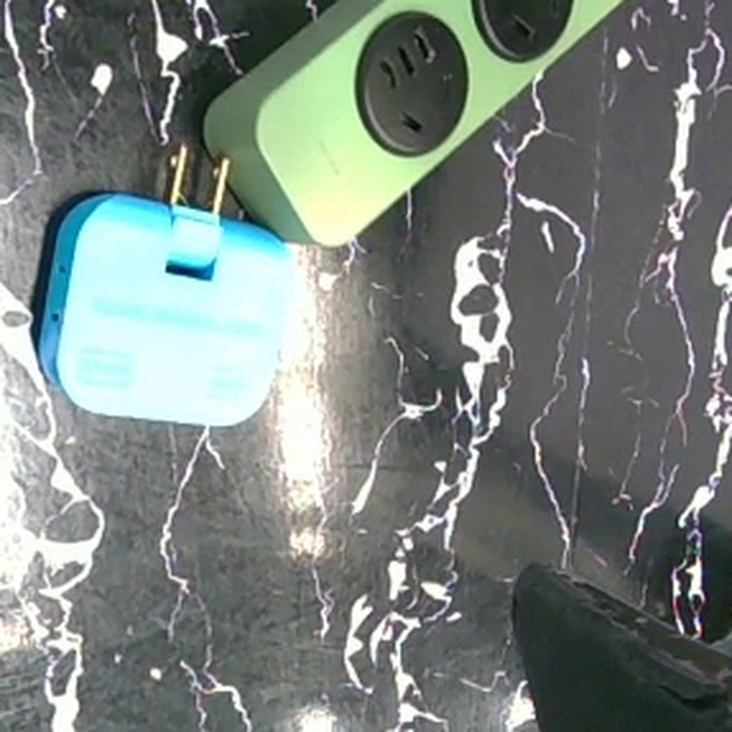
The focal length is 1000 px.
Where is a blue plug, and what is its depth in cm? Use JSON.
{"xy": [169, 312], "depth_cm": 26.3}
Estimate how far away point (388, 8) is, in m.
0.26
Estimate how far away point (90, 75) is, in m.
0.25
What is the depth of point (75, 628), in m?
0.29
